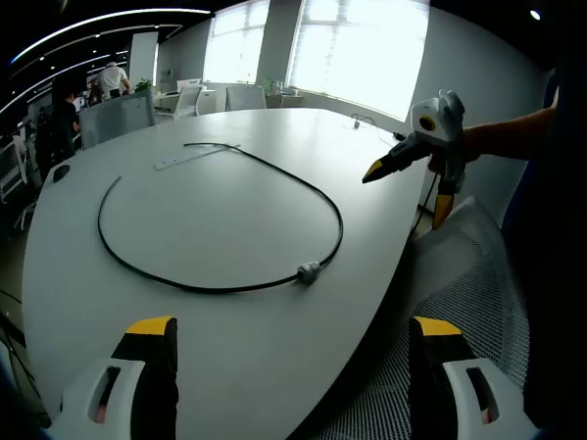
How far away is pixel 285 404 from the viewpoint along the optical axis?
0.145 metres

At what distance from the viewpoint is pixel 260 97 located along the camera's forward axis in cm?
185.5

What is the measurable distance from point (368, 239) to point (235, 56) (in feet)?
14.239

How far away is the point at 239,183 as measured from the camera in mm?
453

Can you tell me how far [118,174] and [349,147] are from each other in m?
0.889

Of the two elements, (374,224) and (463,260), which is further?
(374,224)

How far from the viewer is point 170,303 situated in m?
0.208

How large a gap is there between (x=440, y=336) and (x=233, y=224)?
327 mm

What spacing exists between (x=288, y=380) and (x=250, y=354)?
50mm

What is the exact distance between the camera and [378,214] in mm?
455

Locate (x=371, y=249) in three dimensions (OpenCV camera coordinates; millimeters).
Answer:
(141, 52, 352)

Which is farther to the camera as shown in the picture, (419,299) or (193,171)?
(193,171)

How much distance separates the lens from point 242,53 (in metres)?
2.873

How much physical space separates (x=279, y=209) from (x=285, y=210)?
0.038 ft

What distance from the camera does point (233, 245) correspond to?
12.08 inches

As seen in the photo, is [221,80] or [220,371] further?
[221,80]

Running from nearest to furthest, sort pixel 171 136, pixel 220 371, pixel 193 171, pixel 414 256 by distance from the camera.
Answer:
pixel 220 371 < pixel 414 256 < pixel 193 171 < pixel 171 136

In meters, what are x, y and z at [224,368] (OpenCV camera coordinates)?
(-0.071, 0.153, 0.165)

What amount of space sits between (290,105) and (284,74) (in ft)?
2.287

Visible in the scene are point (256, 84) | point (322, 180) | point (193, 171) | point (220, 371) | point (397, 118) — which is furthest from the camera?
point (256, 84)

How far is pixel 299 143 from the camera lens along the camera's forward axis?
77.3 centimetres

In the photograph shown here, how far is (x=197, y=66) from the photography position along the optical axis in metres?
3.634

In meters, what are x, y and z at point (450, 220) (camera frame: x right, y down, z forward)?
(0.303, -0.002, 0.318)
